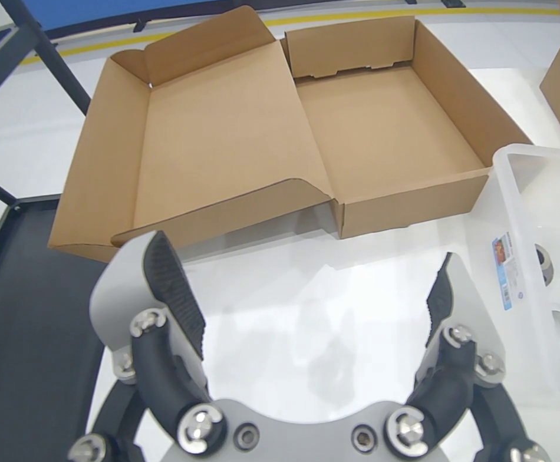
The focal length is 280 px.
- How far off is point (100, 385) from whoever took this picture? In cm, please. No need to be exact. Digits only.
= 25
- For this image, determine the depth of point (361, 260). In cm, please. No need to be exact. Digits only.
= 28
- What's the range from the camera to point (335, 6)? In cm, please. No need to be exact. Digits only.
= 155
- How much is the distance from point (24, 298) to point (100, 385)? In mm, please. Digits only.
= 170
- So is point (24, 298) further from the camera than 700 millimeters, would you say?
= Nope.
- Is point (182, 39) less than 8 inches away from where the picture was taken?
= Nope.
